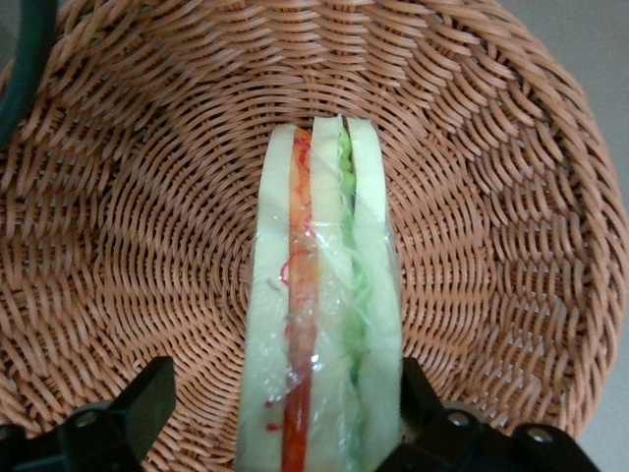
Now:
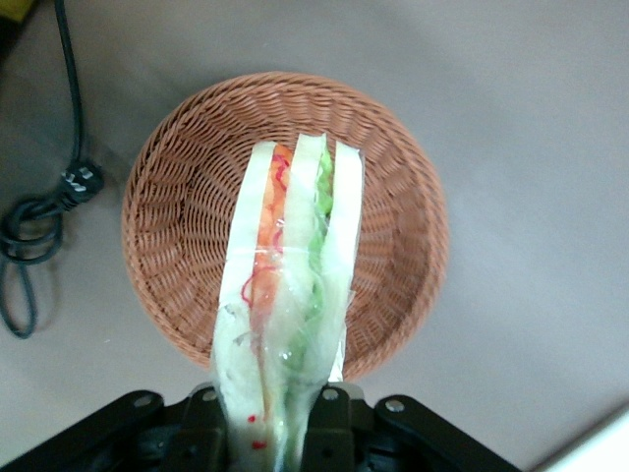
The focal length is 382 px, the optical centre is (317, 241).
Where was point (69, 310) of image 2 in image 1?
out of view
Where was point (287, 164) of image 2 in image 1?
moved
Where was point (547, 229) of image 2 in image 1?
out of view
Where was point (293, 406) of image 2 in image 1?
moved
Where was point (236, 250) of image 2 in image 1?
moved
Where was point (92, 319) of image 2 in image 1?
out of view
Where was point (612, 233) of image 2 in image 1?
out of view
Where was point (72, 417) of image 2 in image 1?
out of view
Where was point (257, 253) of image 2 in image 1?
moved
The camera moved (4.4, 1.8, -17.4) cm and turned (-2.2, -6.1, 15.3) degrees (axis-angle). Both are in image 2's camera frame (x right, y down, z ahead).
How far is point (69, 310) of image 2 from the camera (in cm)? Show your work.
Same point in image 1: out of view, so can't triangulate
Depth by eye ≈ 43.0 cm
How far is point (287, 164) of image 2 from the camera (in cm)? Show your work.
Same point in image 1: it moved, so can't triangulate
Depth by eye ≈ 14.6 cm
